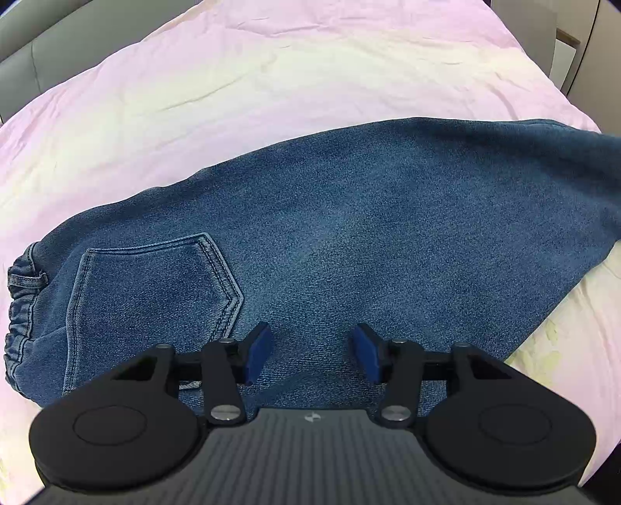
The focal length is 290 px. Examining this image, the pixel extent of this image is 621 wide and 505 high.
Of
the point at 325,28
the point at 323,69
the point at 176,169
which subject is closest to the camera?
the point at 176,169

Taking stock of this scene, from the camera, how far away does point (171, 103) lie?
341mm

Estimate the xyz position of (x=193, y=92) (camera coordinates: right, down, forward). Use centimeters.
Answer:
(-18.5, -24.9, 35.1)

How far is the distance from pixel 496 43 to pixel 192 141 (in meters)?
0.731

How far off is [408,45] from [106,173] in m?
0.555

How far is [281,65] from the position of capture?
1.239 feet

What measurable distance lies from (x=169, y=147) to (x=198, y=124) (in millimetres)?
48

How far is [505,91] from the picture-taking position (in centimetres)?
35.6

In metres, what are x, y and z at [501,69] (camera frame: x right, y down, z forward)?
(0.373, -0.381, 0.396)

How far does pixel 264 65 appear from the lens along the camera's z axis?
0.379 metres

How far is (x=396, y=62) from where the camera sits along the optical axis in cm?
38.4

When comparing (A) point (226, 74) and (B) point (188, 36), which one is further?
(B) point (188, 36)

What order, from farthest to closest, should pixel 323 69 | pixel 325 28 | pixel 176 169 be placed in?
pixel 325 28, pixel 323 69, pixel 176 169

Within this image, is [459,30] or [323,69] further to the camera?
[459,30]

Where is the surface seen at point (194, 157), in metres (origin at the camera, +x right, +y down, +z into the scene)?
(-0.132, -0.109, 0.279)

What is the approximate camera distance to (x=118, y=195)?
26.1 centimetres

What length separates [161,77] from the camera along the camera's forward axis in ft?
1.279

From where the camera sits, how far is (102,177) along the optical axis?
277 millimetres

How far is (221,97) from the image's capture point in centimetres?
33.7

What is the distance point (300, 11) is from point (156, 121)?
1.454ft

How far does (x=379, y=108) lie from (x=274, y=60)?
0.215m

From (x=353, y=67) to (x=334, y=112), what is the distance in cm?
14.3

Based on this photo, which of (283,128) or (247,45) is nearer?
(283,128)
